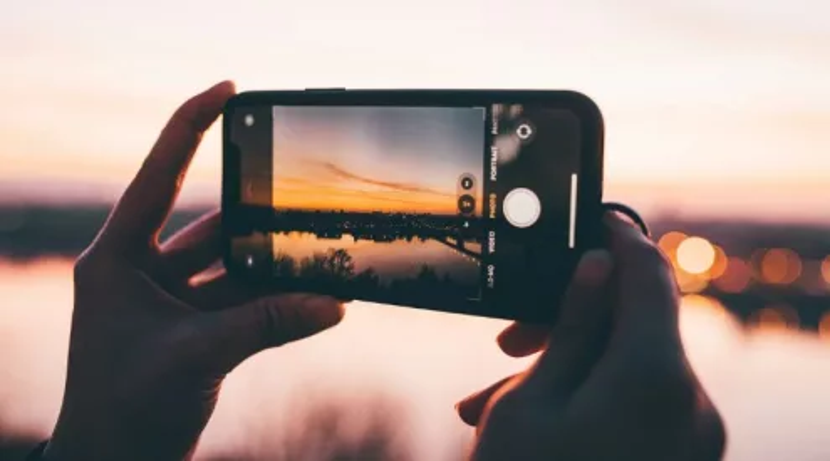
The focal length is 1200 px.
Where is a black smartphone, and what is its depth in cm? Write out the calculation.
Pixel: (415, 196)
Edges: (223, 186), (599, 203)
Span in pixels = √((599 - 223)² + (203 - 186)²) = 376 px
True span ≈ 14.8 cm
Distance from the camera = focal length × true span / span in pixels = 1200 × 14.8 / 376 = 47.2 cm
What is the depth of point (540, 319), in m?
0.45
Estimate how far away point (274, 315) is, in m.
0.47
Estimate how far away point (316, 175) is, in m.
0.49
